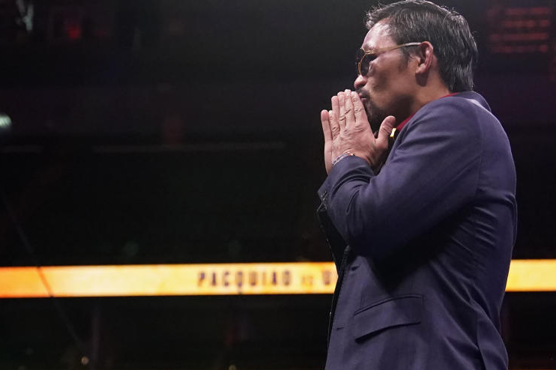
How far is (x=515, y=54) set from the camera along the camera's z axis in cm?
1111

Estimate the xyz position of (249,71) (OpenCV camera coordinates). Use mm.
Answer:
(-233, -942, 12423)

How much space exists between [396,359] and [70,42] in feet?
29.3

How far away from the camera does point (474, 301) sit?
8.26 ft

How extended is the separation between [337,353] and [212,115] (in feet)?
33.9

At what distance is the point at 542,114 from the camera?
12281mm

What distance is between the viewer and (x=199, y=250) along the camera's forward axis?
39.4 ft

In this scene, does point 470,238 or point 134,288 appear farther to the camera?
point 134,288

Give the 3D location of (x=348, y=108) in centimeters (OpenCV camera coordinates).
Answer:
(14, -15, 300)

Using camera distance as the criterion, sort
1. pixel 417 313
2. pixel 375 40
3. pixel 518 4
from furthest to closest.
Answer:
pixel 518 4
pixel 375 40
pixel 417 313

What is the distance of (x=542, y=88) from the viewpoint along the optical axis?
1209cm

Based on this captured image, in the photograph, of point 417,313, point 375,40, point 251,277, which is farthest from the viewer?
point 251,277

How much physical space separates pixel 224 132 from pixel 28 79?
1729mm

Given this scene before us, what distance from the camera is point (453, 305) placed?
97.1 inches

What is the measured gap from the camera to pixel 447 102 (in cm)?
271

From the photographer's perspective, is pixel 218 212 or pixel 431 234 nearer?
pixel 431 234

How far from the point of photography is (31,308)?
12255mm

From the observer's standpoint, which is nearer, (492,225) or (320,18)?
(492,225)

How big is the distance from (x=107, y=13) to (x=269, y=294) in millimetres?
2503

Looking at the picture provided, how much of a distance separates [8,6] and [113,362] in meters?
3.40

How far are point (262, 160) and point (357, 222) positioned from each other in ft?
34.2

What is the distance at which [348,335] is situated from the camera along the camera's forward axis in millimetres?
2547

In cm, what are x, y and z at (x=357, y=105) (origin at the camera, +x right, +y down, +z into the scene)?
(16, -16, 299)
